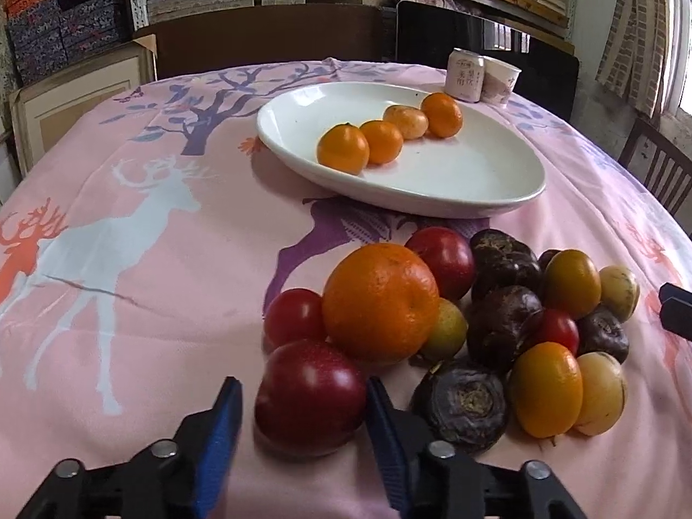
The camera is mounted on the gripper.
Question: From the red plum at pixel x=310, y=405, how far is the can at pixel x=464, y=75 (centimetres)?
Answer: about 56.8 centimetres

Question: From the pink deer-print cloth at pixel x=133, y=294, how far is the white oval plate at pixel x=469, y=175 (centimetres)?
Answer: about 27.0 centimetres

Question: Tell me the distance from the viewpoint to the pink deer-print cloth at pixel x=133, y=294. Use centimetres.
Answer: about 16.7 centimetres

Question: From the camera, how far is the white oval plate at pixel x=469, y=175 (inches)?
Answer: about 9.7 inches

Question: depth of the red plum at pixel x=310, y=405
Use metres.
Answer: about 0.099 metres

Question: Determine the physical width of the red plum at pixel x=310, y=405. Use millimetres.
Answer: about 36 millimetres

